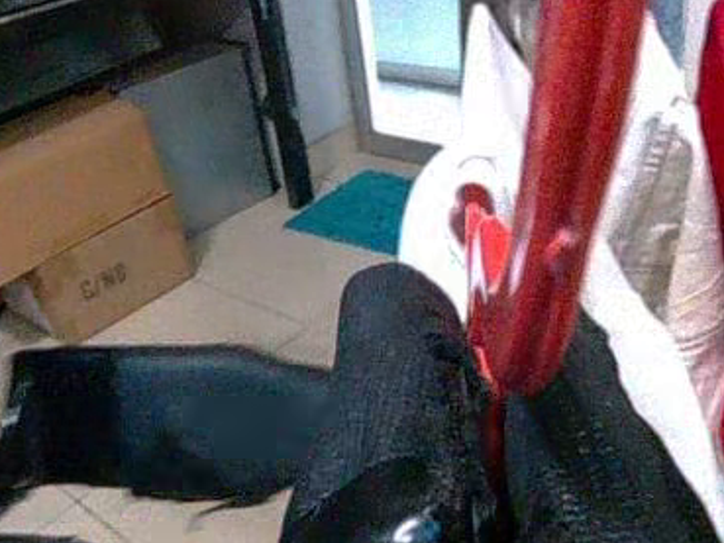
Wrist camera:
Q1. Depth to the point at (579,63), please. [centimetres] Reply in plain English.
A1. 5.9 cm.

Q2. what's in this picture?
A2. a close view of black gripper parts by a glossy red hanger-like piece and some white fabric, with a cardboard box and a teal mat on a tiled floor behind.

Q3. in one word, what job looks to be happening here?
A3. hanging

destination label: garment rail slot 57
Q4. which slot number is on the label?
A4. slot 57

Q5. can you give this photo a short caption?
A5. a glossy red hanger-like piece beside white cloth, seen from a black gripper above a tiled floor.

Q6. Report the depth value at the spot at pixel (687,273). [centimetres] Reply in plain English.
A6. Maybe 52.7 cm.

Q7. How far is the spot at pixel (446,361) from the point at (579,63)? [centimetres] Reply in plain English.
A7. Looks like 2.9 cm.

